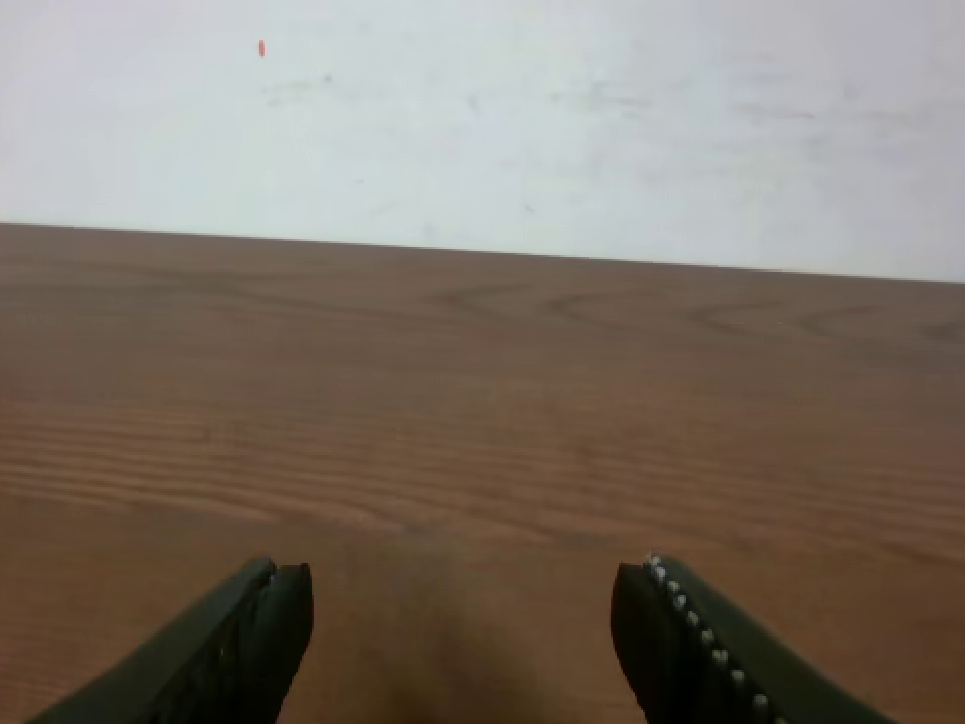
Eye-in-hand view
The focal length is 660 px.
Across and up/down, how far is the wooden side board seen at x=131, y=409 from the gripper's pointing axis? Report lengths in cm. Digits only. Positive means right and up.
-20.5, -12.9
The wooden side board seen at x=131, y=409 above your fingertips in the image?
yes
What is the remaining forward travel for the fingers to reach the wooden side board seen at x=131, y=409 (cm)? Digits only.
27.4
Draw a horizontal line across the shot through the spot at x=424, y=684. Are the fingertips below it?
no
